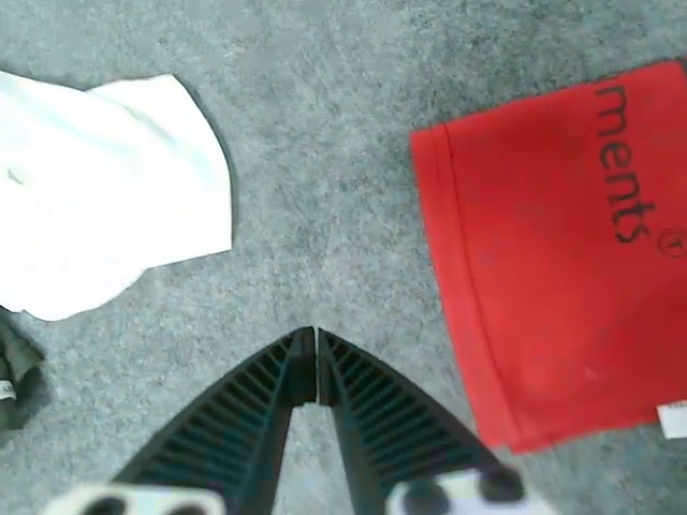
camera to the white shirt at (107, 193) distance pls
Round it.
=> Along the camera's viewing axis, the white shirt at (107, 193) is 24 cm out.
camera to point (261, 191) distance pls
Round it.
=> Along the camera's viewing axis, point (261, 191) is 24 cm out.
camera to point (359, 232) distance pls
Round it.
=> Along the camera's viewing axis, point (359, 232) is 23 cm out.
